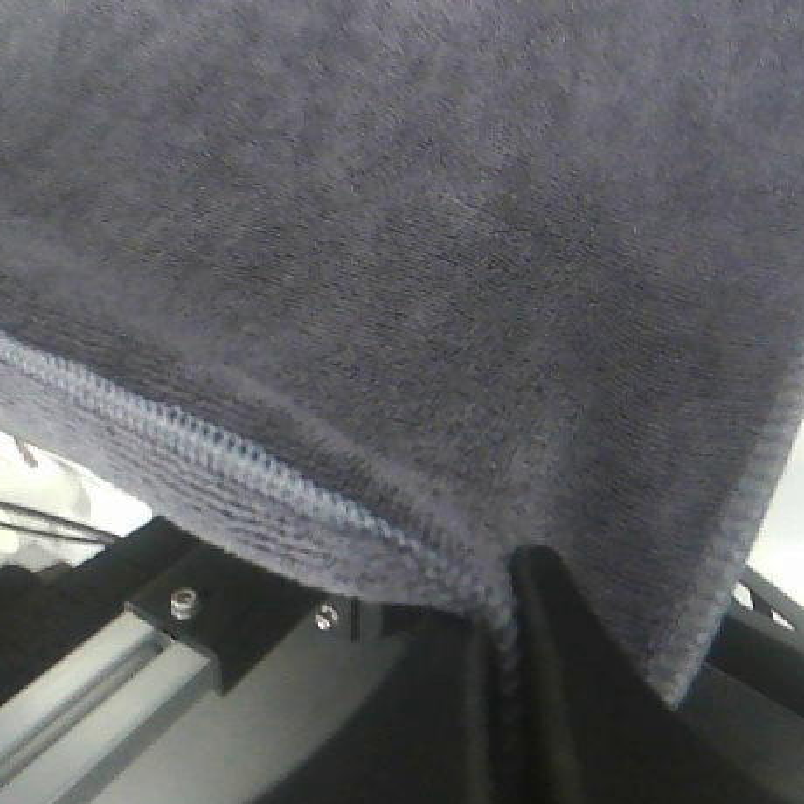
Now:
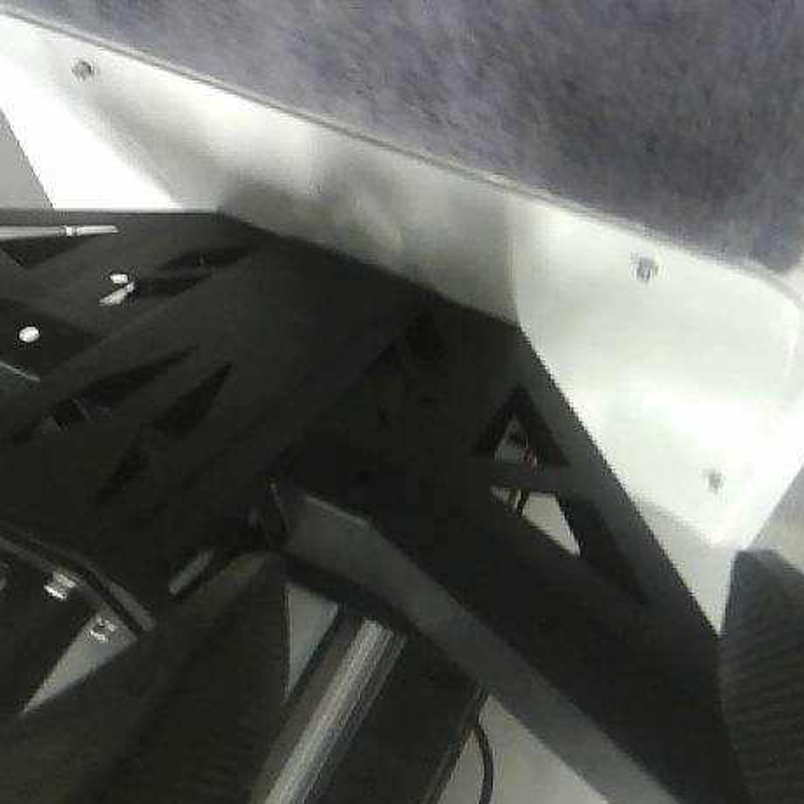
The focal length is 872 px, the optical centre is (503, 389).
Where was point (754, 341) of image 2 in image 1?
out of view
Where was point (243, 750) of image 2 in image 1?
on the gripper
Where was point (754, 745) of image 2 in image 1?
on the gripper
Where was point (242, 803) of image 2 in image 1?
on the gripper
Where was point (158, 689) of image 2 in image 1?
on the gripper
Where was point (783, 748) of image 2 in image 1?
on the gripper
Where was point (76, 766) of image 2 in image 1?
on the gripper
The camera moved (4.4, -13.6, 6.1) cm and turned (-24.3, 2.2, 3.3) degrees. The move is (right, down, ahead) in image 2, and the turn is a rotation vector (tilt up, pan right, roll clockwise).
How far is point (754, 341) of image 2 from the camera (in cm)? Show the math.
Same point in image 1: out of view, so can't triangulate
Depth by eye ≈ 38.6 cm
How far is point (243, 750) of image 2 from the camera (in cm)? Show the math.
Same point in image 1: it moves with the camera, so can't triangulate
Depth by eye ≈ 10.3 cm
